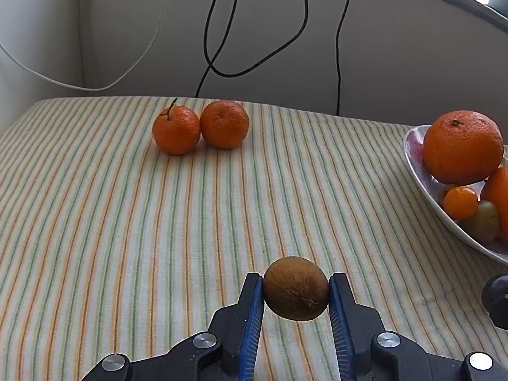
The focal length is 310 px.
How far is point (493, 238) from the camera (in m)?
0.197
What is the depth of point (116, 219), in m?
0.165
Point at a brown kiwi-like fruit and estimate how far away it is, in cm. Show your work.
Pixel: (295, 285)
Endpoints: (263, 288), (328, 288)
Apparent size = 328 - 263 = 65 px
Real size ≈ 2.4 cm
Distance from the camera = focal length · real size / apparent size = 310 · 2.4 / 65 = 11.4 cm
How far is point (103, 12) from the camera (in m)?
0.295
